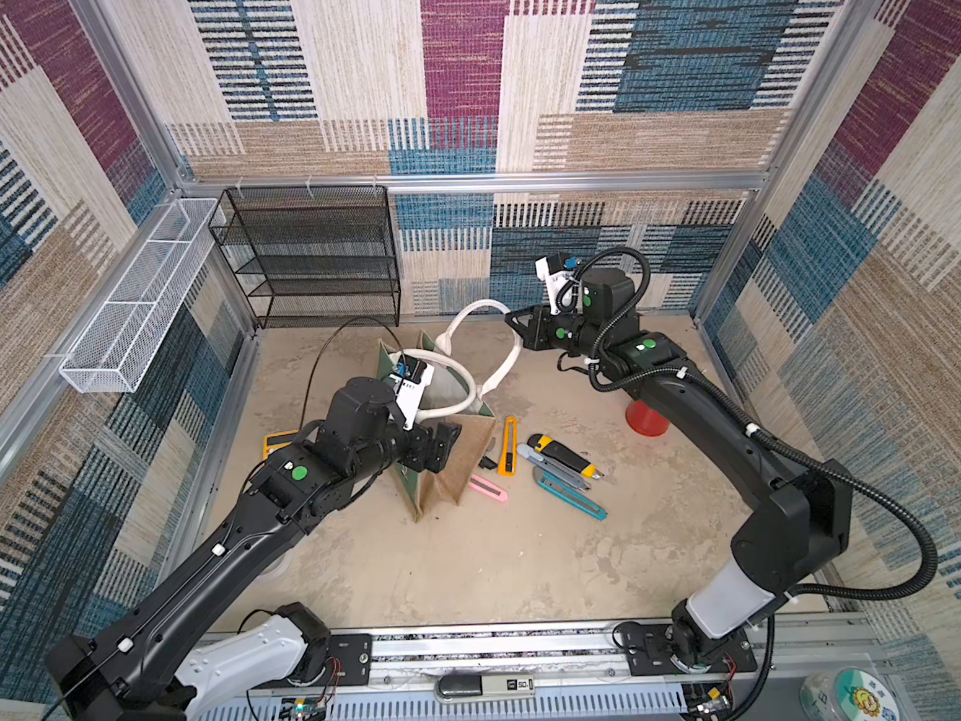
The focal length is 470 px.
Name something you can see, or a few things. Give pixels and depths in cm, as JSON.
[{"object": "black wire mesh shelf", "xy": [299, 255], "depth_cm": 111.4}, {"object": "white wire mesh tray", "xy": [189, 226], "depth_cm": 93.7}]
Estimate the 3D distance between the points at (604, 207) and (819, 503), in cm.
73.7
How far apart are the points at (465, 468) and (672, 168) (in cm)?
73.6
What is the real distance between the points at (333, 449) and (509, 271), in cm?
77.5
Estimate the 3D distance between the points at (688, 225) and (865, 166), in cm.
34.0
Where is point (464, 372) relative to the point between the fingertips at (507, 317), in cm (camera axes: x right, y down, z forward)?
-7.3, 9.4, 1.7
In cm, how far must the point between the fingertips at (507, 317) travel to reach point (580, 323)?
15.1
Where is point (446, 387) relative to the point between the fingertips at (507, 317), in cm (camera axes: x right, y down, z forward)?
-10.5, 12.1, 7.0
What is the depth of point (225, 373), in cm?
115.9
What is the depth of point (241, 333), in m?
1.249
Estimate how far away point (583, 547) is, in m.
0.862
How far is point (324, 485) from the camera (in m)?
0.479
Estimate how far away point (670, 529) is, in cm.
88.7
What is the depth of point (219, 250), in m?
0.897
